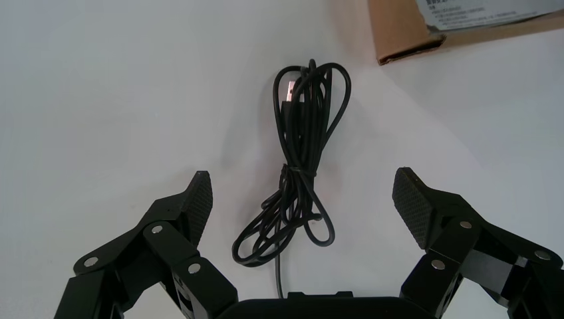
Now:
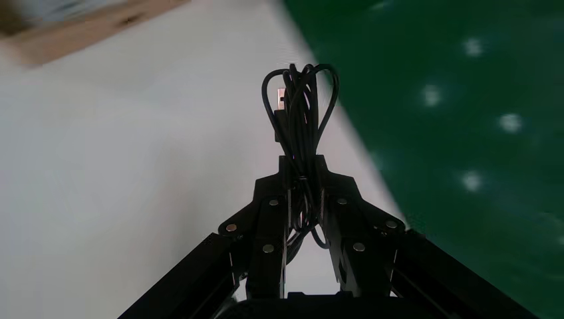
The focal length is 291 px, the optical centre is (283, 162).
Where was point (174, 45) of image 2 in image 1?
[505, 75]
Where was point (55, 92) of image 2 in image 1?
[380, 96]
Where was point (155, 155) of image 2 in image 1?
hidden
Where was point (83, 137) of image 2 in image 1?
[384, 159]
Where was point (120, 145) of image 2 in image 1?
hidden
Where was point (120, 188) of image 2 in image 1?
[393, 231]
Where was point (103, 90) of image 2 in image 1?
[422, 108]
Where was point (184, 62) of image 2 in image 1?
[506, 99]
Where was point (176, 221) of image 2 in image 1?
hidden
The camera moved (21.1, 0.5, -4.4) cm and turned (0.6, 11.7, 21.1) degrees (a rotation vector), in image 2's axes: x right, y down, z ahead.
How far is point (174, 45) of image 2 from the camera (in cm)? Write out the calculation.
Same point in image 1: (505, 75)
Lens distortion: small
Without the rotation = (505, 75) rotated by (-0.6, -11.7, -21.1) degrees = (385, 32)
Shift in x = 385 − 174 = 211 px
Pixels from centre = 385 − 283 = 102 px
Depth = (focal length × move right − pixels from centre × move ahead) ÷ shift = (291 × 21.1 − 102 × (-4.4)) ÷ 211 = (6140.1 − (-448.8)) ÷ 211 = 6588.9 ÷ 211 = 31.2 cm
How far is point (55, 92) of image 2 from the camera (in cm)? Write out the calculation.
Same point in image 1: (380, 96)
Lens distortion: small
Without the rotation = (380, 96) rotated by (-0.6, -11.7, -21.1) degrees = (290, 83)
Shift in x = 290 − 55 = 235 px
Pixels from centre = 290 − 283 = 7 px
Depth = (focal length × move right − pixels from centre × move ahead) ÷ shift = (291 × 21.1 − 7 × (-4.4)) ÷ 235 = (6140.1 − (-30.8)) ÷ 235 = 6170.9 ÷ 235 = 26.3 cm
